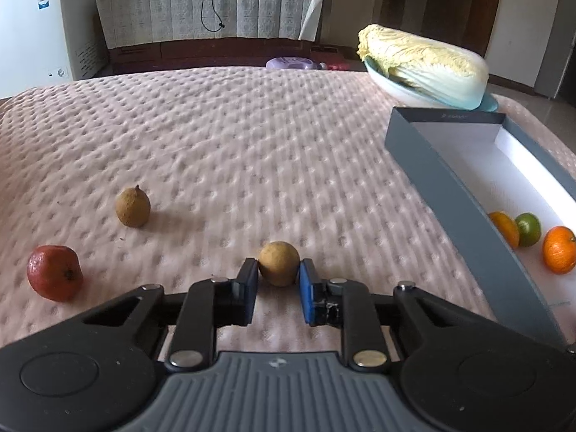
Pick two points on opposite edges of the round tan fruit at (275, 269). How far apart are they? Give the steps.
Actual size: about 2.3 cm
Edge pixels: (272, 285), (283, 241)
Apparent size = sqrt((283 - 272)^2 + (285 - 241)^2) = 45 px
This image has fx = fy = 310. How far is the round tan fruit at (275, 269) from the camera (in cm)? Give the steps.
Distance from the camera = focal length * actual size / apparent size = 310 * 2.3 / 45 = 15.8 cm
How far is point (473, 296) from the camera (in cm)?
16.6
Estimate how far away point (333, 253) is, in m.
0.191
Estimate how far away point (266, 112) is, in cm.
32.1
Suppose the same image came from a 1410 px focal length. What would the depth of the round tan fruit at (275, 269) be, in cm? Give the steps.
Distance from the camera = focal length * actual size / apparent size = 1410 * 2.3 / 45 = 72.1 cm
